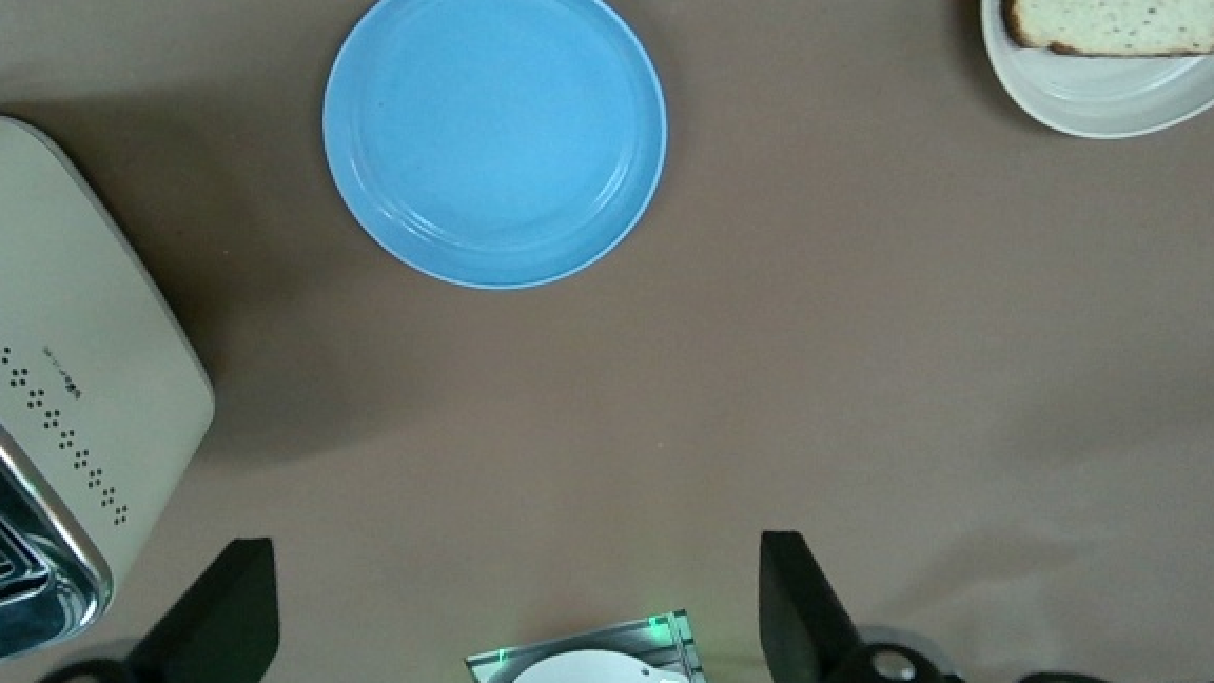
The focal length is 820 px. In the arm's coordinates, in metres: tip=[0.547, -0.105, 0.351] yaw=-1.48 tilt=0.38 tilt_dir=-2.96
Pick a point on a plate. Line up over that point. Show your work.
Plate: at (496, 116)
Where the gripper would land: (532, 81)
Gap right in the image ≈ -0.022 m
Gap up in the image ≈ -0.021 m
Image right, in the arm's axes = (cos(yaw), sin(yaw)) = (cos(-1.48), sin(-1.48)) = (0.091, -0.996)
Image up, in the arm's axes = (-sin(yaw), cos(yaw)) = (0.996, 0.091)
Move = gap right × image right + gap up × image up = -0.022 × (0.091, -0.996) + (-0.021) × (0.996, 0.091) = (-0.023, 0.020) m
New position = tip + move = (0.547, -0.105) + (-0.023, 0.020) = (0.524, -0.085) m
Length of the move = √((-0.023)² + 0.020²) = 0.030 m
Lined up to begin with (within 0.02 m)? 0.030 ≥ 0.02, so no
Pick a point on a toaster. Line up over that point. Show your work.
Toaster: at (51, 382)
Where the gripper would land: (532, 81)
Gap right in the image ≈ -0.245 m
Gap up in the image ≈ -0.109 m
Image right, in the arm's axes = (cos(yaw), sin(yaw)) = (cos(-1.48), sin(-1.48)) = (0.091, -0.996)
Image up, in the arm's axes = (-sin(yaw), cos(yaw)) = (0.996, 0.091)
Move = gap right × image right + gap up × image up = -0.245 × (0.091, -0.996) + (-0.109) × (0.996, 0.091) = (-0.131, 0.234) m
New position = tip + move = (0.547, -0.105) + (-0.131, 0.234) = (0.416, 0.129) m
Length of the move = √((-0.131)² + 0.234²) = 0.268 m
Lined up to begin with (within 0.02 m)? 0.268 ≥ 0.02, so no
